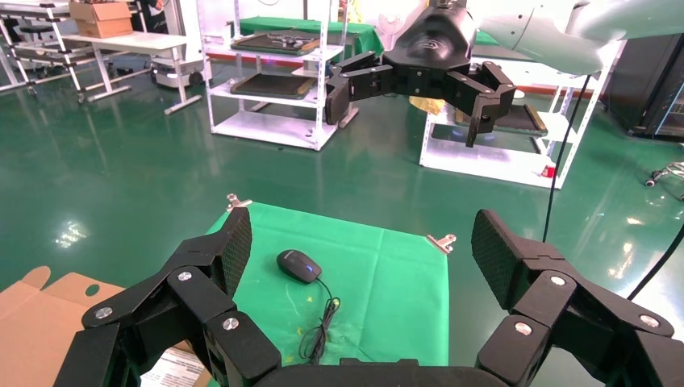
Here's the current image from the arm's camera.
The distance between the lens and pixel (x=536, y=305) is ninety-four millimetres.
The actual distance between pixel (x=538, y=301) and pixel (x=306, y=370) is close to sixty-five millimetres.
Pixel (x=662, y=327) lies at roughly eighty-nine millimetres from the camera.
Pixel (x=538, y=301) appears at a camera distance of ninety-five millimetres.
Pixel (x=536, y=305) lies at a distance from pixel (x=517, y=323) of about thirteen millimetres.
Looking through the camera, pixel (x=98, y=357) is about seventy-seven millimetres away.
